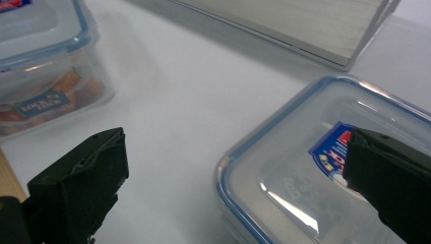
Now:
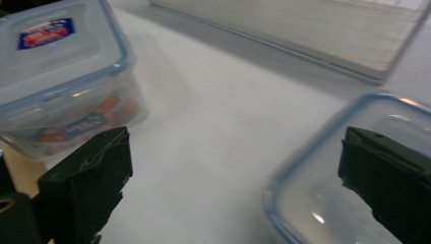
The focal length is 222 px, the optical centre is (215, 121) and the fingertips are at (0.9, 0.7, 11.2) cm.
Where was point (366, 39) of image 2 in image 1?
[335, 26]
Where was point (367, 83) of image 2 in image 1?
[332, 69]
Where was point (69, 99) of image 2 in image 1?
[21, 74]
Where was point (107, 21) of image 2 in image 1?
out of view
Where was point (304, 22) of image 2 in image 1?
[278, 8]
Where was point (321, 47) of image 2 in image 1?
[291, 32]
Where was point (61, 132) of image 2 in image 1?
[16, 111]
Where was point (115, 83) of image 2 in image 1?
[74, 60]
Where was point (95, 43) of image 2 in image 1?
[53, 15]
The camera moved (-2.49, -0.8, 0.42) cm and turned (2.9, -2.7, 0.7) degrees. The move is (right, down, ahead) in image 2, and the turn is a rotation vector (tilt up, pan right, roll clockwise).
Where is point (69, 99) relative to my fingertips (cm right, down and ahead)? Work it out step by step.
In image 1: (21, 74)
Lens distortion: small
Without the rotation = (21, 74) rotated by (-2.9, 2.7, -0.7) degrees = (40, 89)
Disparity in x = 40 - 69 = -29 px
Pixels from centre = 40 - 215 = -175 px
Depth = (focal length × move right - pixels from centre × move ahead) / disparity = (222 × (-2.49) - (-175) × 0.42) / (-29) = (-552.78 - (-73.5)) / (-29) = -479.28 / (-29) = 16.5 cm
Right of the camera = (x - centre x) × depth / focal length = (69 - 215) × 16.5 / 222 = -10.9 cm
Down from the camera = (y - centre y) × depth / focal length = (99 - 121) × 16.5 / 222 = -1.6 cm
From the fingertips = (right, down, depth) - fingertips = (-10.9, -1.6, 16.5) - (0.9, 0.7, 11.2) = (-11.8, -2.3, 5.3) cm
Would closing now pinch that exact spot? no
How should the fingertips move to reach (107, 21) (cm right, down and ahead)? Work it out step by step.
In image 1: out of view, so can't triangulate
Depth ≈ 21.7 cm
Right of the camera ≈ -10.7 cm
Down from the camera ≈ -9.9 cm
From the fingertips = (right, down, depth) - fingertips = (-10.7, -9.9, 21.7) - (0.9, 0.7, 11.2) = (-11.6, -10.6, 10.5) cm
Would closing now pinch that exact spot? no
